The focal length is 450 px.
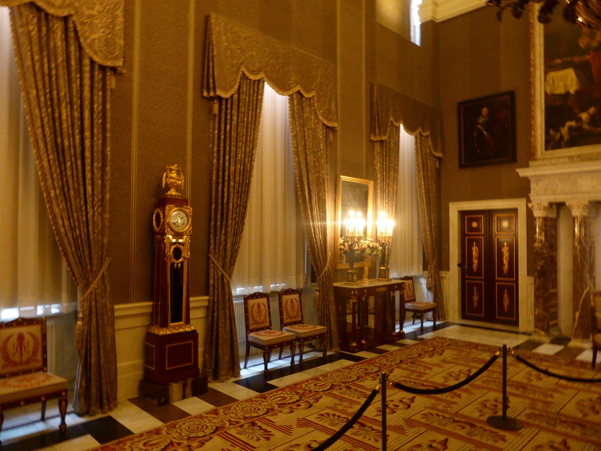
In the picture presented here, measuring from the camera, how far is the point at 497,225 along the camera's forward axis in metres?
8.60

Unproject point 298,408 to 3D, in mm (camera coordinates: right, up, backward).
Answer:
(-20, -1752, -4309)

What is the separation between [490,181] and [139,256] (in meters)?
6.75

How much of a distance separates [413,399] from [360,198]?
11.9 ft

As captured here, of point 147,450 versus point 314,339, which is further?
point 314,339

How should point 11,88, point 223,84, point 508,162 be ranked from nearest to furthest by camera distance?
point 11,88
point 223,84
point 508,162

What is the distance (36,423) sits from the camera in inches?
154

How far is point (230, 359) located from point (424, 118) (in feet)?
19.9

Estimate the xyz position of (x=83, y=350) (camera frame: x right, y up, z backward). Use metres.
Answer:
(-1.99, -1.14, -4.12)

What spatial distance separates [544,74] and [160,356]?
7.64 m

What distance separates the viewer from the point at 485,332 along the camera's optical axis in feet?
26.4

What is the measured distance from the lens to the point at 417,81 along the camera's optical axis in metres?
8.91

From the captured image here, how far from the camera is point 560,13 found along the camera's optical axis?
7.78m

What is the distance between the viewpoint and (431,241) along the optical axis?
354 inches

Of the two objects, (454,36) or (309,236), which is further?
(454,36)

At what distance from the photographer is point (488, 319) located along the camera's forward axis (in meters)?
8.70

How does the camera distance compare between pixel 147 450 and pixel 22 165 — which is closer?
pixel 147 450

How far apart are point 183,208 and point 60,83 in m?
1.61

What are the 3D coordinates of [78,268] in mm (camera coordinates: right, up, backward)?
(-2062, -396, -4184)

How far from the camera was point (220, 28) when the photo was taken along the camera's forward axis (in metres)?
5.43

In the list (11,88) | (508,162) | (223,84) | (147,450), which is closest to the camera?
(147,450)

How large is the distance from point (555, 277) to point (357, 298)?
3623 mm

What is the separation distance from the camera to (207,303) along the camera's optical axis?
208 inches
